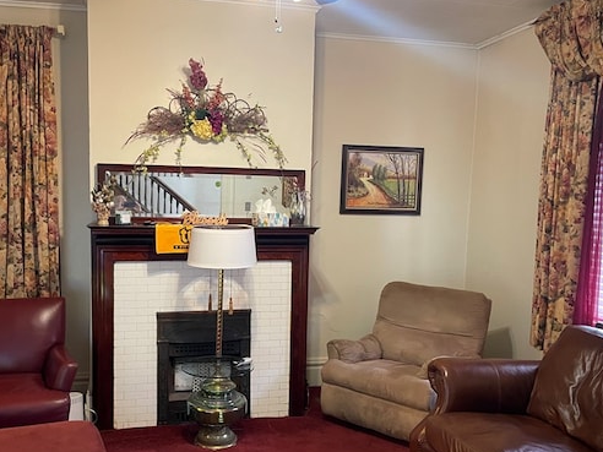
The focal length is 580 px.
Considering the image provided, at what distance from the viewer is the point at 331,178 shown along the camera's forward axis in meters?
4.47

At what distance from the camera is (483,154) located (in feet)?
15.2

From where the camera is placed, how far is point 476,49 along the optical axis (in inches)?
185

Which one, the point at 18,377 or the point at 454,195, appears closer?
the point at 18,377

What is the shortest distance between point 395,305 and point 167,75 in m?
2.19

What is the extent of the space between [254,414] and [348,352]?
74cm

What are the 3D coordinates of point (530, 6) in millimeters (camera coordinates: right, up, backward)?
(1420, 1364, -3754)

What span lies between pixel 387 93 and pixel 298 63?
983 mm

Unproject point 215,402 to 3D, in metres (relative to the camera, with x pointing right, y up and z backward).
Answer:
(-0.50, -1.02, -3.27)

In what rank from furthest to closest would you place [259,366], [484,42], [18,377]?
1. [484,42]
2. [259,366]
3. [18,377]

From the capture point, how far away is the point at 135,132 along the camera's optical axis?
357 cm

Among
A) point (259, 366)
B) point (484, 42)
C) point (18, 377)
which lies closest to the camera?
point (18, 377)

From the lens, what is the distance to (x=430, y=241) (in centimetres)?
473

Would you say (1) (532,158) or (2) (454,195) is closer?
(1) (532,158)

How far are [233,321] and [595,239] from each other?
86.1 inches

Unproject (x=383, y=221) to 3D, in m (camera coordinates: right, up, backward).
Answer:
(0.64, 0.04, -4.60)

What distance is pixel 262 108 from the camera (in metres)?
3.79

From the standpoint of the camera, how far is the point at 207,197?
373cm

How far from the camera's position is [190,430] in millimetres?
3458

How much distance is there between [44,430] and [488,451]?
6.14 ft

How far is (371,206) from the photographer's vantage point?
4.55m

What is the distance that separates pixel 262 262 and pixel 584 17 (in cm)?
228
